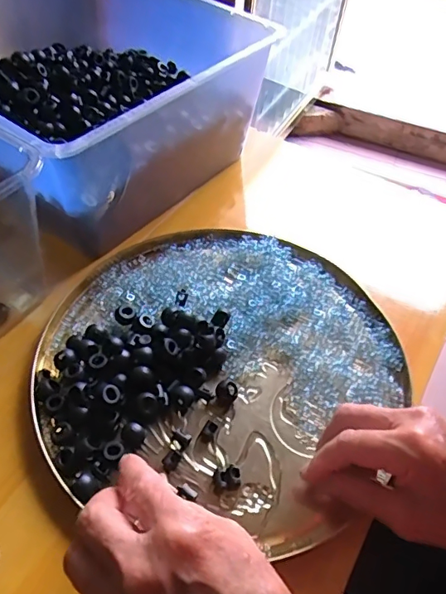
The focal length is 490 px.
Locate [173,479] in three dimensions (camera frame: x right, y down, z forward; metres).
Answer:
(-0.035, 0.129, 0.343)

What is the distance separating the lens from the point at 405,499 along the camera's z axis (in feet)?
0.94

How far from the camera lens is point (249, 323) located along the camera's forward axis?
41.7 cm

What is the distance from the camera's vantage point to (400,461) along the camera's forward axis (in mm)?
279

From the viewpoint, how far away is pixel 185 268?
458 millimetres

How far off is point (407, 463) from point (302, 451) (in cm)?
10.2

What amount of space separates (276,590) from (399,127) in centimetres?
147.7

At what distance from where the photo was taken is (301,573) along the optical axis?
0.30 metres

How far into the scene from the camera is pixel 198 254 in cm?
47.3

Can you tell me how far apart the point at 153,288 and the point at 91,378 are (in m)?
0.10

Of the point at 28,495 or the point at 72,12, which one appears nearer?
the point at 28,495

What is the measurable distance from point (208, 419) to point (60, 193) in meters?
0.22

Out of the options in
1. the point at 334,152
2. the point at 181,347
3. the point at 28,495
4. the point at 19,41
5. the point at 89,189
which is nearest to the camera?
the point at 28,495

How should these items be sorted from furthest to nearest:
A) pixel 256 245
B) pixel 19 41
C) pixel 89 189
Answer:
1. pixel 19 41
2. pixel 256 245
3. pixel 89 189

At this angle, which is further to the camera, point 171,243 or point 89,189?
point 171,243

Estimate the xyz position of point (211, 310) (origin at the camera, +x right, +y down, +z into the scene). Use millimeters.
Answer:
(-10, 12, 422)

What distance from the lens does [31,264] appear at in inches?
17.34

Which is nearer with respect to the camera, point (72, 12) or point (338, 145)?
point (72, 12)

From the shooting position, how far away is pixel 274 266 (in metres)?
0.46

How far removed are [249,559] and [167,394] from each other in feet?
0.52

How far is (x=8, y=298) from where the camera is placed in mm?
425

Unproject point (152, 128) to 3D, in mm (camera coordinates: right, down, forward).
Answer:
(-65, -154, 447)

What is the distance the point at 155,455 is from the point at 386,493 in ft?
0.53
